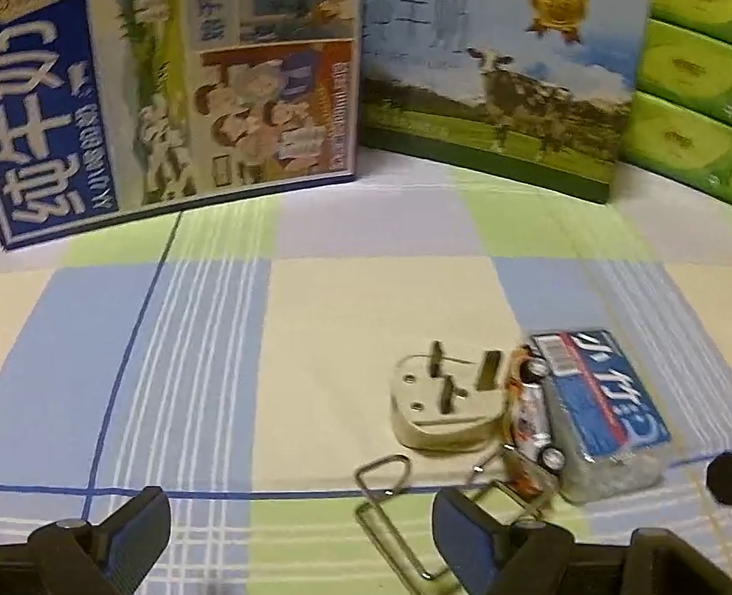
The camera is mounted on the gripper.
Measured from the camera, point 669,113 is 0.49 m away.
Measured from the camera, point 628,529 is 0.22 m away.
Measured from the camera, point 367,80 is 0.47 m away.
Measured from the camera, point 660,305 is 0.35 m away.
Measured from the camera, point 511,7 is 0.39 m away.
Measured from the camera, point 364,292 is 0.34 m away.
